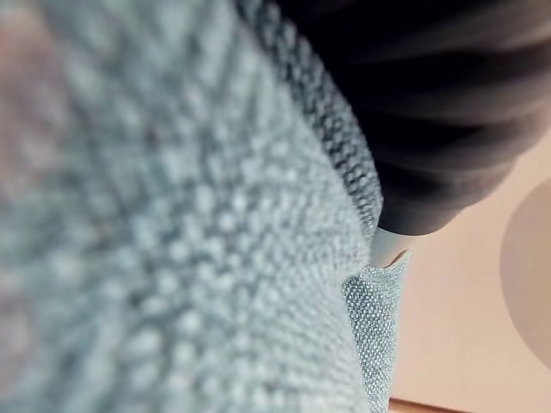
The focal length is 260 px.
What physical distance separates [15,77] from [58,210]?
0.027 m

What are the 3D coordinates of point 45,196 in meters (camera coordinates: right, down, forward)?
(-0.049, -0.004, 0.054)

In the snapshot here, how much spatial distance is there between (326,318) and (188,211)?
4.6 centimetres

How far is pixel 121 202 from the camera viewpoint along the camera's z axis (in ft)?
0.185

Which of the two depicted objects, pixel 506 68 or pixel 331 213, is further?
pixel 331 213

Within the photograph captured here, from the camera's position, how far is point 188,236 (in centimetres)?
4.4

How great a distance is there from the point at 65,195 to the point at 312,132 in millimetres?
57

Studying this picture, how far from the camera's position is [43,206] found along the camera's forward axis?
54mm

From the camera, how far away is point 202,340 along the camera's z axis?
0.043 metres

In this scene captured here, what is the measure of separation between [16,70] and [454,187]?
0.334 ft

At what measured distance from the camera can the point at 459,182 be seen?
0.069 m

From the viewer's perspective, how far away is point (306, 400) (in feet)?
0.177

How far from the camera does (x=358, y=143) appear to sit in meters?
0.062

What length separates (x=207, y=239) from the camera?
2.41 inches

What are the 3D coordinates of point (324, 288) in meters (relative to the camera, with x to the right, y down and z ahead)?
(0.011, 0.020, 0.069)

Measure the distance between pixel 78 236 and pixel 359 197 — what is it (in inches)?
2.54

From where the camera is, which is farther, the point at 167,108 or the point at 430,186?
the point at 430,186

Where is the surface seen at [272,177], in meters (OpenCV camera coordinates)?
(-0.002, -0.008, 0.058)

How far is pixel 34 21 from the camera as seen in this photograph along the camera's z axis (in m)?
0.049

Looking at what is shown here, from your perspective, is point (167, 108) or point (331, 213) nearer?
point (167, 108)

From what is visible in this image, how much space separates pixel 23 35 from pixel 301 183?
6.3 cm
